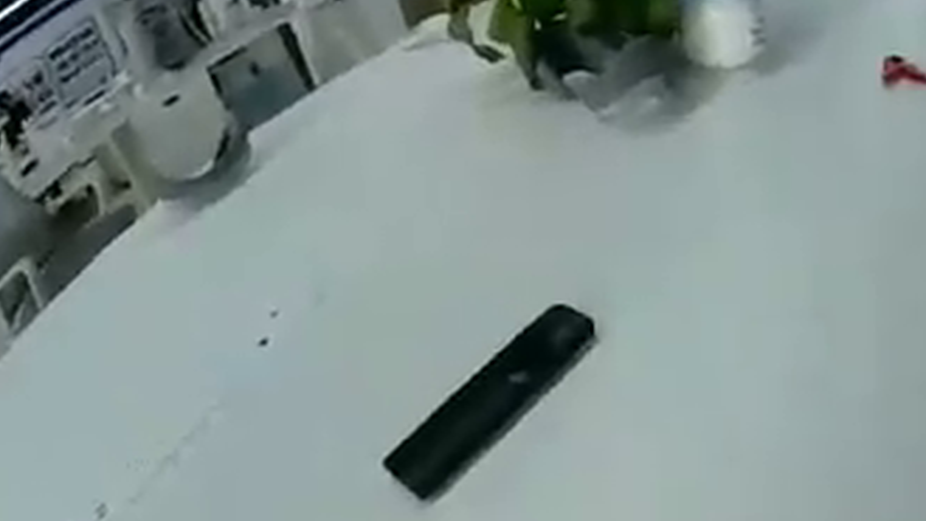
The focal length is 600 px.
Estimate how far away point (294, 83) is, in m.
2.57
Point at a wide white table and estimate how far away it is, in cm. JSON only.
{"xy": [803, 361], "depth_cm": 32.6}
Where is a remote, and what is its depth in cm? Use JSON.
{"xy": [491, 398], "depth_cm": 34.9}
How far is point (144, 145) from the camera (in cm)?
190.7
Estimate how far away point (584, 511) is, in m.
0.30
